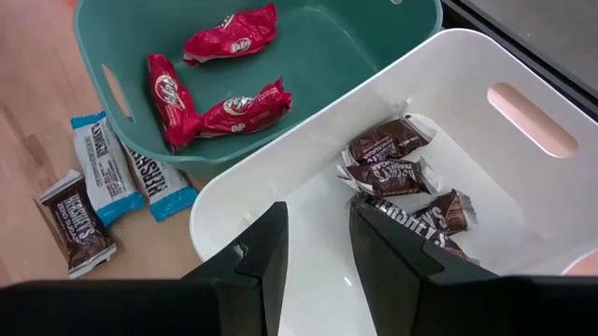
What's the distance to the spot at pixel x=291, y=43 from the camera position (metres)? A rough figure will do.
0.27 m

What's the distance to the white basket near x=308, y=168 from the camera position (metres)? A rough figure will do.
0.21 m

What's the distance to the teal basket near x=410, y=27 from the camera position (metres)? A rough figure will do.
0.21 m

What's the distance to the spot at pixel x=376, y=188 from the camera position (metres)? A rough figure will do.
0.19 m

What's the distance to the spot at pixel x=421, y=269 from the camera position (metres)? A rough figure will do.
0.06 m

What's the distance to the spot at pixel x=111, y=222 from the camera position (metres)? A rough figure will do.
0.21 m

